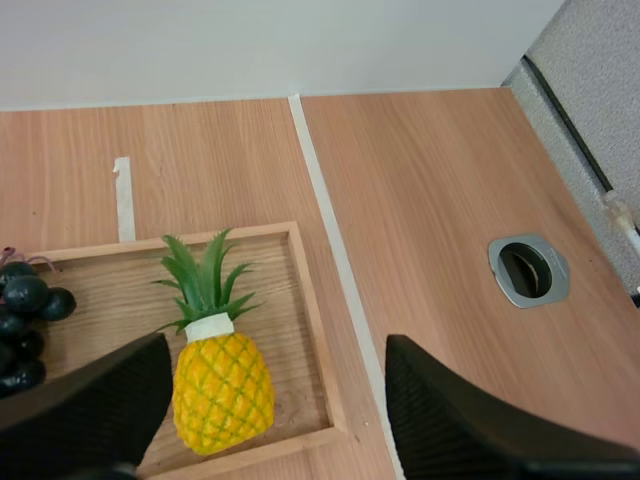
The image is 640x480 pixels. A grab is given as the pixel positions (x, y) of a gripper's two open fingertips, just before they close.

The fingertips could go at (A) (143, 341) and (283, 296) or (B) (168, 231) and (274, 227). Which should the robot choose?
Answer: A

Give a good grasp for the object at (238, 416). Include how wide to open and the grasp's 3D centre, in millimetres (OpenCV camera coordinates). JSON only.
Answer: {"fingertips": [[163, 379], [267, 342]], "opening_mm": 66, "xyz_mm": [-66, 73, 242]}

